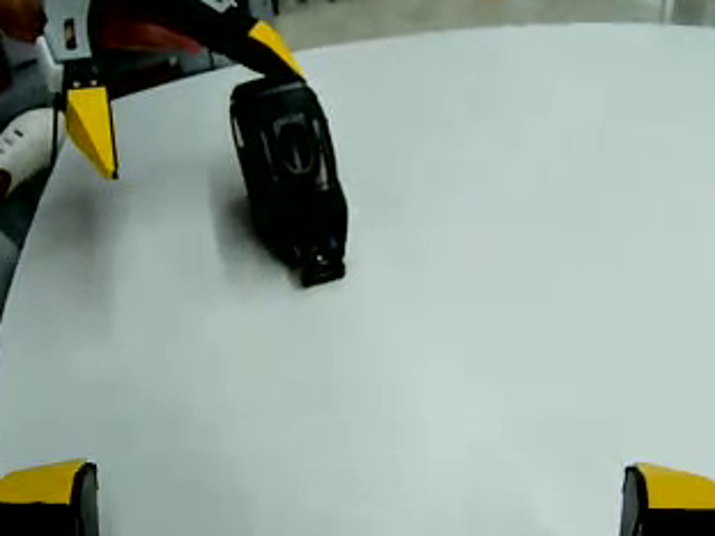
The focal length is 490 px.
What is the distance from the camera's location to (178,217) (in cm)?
30.0

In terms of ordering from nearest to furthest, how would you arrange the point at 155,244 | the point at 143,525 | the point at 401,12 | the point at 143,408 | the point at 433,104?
the point at 143,525
the point at 143,408
the point at 155,244
the point at 433,104
the point at 401,12

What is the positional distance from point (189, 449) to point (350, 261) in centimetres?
12.7

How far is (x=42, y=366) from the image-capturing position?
0.690ft

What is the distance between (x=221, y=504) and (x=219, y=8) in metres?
0.263

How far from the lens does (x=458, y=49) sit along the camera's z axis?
0.502m

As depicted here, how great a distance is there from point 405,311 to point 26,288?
232mm

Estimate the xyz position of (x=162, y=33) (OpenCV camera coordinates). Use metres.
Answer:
(-0.125, -0.146, 0.265)

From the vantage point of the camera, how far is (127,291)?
25.2 centimetres

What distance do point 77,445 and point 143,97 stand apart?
0.420 meters

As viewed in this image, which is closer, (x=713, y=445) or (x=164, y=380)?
(x=713, y=445)

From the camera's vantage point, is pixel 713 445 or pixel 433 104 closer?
pixel 713 445

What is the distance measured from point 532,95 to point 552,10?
377.7 cm

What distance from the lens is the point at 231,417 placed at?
190 mm

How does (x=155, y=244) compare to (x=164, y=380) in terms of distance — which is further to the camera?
(x=155, y=244)

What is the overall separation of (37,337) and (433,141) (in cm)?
29.1

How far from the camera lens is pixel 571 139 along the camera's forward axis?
0.336 metres

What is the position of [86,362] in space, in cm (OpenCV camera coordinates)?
(-13.4, 4.9, 21.3)

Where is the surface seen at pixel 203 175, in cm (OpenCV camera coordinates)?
(-11.3, -6.6, 33.9)

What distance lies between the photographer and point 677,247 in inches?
9.51

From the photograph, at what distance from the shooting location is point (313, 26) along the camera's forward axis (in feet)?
10.264

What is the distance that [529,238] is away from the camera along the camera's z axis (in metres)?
0.258

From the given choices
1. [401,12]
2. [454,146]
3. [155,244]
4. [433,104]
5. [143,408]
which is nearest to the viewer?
[143,408]
